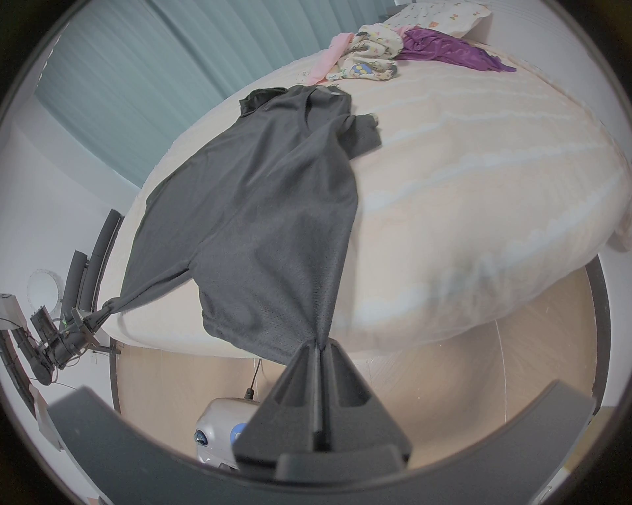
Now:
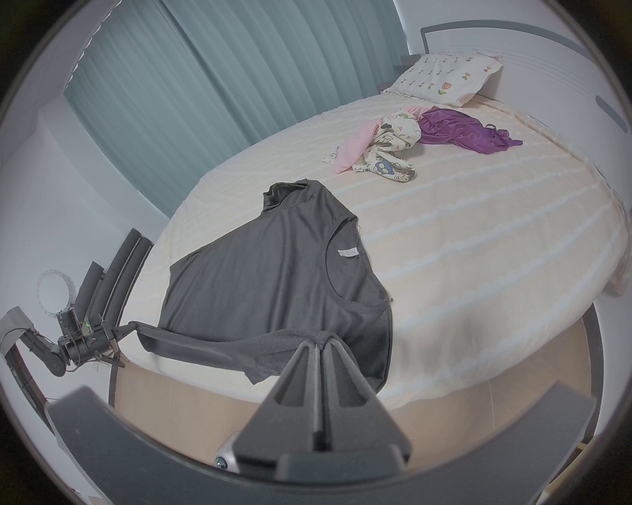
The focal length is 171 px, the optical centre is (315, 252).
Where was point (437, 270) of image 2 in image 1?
[439, 134]
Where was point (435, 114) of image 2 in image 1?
[418, 31]
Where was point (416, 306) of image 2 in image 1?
[420, 169]
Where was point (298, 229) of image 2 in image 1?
[260, 132]
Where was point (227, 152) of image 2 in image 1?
[201, 112]
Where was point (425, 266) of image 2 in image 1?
[422, 131]
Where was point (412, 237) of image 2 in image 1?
[400, 112]
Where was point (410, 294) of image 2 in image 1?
[408, 157]
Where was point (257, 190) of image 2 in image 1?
[225, 124]
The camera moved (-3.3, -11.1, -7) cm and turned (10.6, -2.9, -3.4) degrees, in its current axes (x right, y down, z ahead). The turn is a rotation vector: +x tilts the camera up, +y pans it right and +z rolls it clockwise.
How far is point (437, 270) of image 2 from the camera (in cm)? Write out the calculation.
Same point in image 1: (439, 134)
Lens distortion: too large to triangulate
Depth by eye ≈ 20.8 cm
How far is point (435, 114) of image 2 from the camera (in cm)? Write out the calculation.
Same point in image 1: (418, 31)
Lens distortion: too large to triangulate
Depth by eye ≈ 31.6 cm
